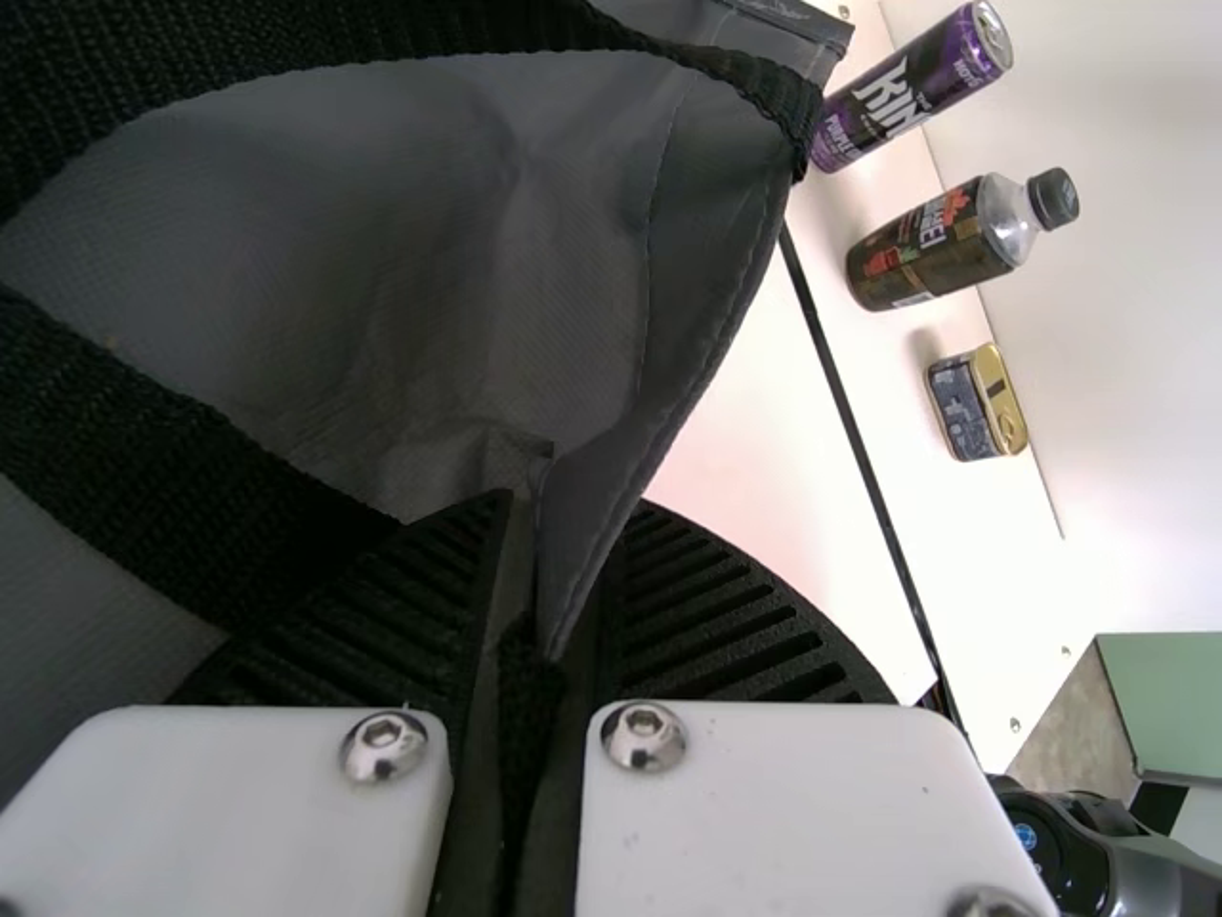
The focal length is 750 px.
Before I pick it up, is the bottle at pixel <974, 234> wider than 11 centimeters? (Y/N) N
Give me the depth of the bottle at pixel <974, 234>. 53.5 centimeters
